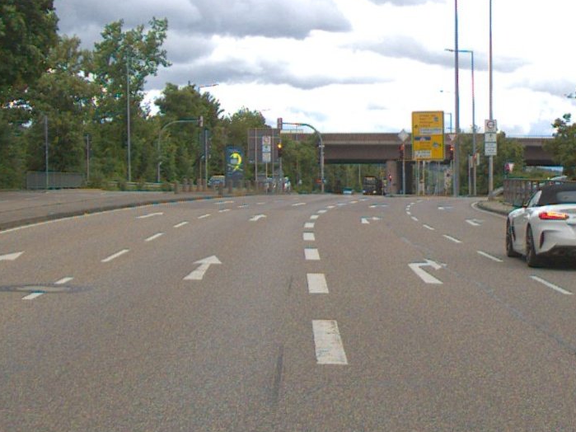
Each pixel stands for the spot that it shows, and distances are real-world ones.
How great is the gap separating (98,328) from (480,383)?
14.6ft

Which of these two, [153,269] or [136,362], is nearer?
[136,362]

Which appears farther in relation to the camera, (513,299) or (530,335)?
(513,299)

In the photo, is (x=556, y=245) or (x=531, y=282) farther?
(x=556, y=245)

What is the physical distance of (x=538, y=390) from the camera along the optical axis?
932 centimetres

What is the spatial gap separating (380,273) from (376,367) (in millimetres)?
9383

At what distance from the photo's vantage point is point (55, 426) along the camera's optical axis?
794 cm

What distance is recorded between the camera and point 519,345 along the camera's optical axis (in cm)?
1169

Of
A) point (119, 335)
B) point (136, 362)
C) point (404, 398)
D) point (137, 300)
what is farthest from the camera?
point (137, 300)

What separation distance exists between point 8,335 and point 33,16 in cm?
4672

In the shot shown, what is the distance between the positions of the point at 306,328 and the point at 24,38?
45.9 m

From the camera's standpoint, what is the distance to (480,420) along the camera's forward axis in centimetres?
823

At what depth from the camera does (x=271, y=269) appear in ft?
66.6

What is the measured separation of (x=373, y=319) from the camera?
13575 millimetres

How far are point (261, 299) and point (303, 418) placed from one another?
7285mm

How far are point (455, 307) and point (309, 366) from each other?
488 cm

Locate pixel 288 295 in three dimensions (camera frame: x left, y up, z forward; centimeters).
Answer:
(-2, -90, 1605)

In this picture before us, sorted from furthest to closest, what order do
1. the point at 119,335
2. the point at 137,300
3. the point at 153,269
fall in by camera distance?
1. the point at 153,269
2. the point at 137,300
3. the point at 119,335

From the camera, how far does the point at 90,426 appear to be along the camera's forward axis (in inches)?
314

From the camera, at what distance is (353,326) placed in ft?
42.3

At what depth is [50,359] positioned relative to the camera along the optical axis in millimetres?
10755

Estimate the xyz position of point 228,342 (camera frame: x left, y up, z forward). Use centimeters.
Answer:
(51, -106, 1187)

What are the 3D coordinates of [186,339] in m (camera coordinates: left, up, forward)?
(0.89, -1.04, 11.95)
